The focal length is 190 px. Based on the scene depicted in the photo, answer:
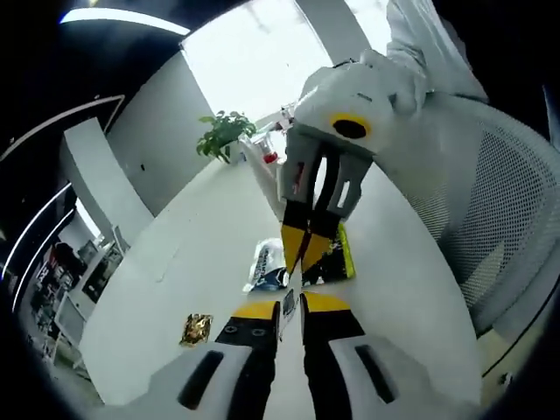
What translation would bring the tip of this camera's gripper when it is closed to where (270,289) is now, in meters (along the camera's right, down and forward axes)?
(-0.016, 0.060, 0.118)

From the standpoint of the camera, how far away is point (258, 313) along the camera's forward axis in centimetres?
8.3

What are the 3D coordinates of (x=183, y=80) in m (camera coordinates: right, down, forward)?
(-1.465, -1.877, 1.910)

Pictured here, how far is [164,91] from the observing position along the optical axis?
196.0 cm

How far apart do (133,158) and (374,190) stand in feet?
12.60

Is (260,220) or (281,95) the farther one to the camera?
(281,95)

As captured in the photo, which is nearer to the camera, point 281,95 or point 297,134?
point 297,134

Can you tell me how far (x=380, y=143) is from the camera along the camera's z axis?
0.382 feet

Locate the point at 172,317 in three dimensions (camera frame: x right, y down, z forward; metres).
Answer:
(-0.211, 0.204, 0.261)

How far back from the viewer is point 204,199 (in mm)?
738

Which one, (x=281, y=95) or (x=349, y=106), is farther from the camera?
(x=281, y=95)

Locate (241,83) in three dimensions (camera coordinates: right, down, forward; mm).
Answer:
(-562, -1690, 2016)

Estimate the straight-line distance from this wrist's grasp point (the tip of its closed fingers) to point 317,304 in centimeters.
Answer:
4.2

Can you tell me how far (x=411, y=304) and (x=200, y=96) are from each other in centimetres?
287.9

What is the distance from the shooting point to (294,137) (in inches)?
5.94

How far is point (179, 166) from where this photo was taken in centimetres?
263.3

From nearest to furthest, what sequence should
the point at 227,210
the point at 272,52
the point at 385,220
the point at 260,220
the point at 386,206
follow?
the point at 385,220, the point at 386,206, the point at 260,220, the point at 227,210, the point at 272,52

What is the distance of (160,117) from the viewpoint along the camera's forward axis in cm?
218.4

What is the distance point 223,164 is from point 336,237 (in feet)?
3.79

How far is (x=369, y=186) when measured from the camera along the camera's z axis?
0.34 meters

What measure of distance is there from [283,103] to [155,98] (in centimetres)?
206.8

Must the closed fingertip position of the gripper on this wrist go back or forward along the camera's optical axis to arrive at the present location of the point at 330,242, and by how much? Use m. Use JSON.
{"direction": "forward", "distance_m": 0.034}

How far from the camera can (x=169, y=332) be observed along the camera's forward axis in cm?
23.0

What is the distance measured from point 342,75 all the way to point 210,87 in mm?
2739

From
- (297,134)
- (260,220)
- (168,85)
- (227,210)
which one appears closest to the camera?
(297,134)

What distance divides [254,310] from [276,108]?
8.378ft

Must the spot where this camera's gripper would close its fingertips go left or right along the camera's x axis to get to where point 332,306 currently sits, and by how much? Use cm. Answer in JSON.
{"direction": "right", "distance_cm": 2.8}
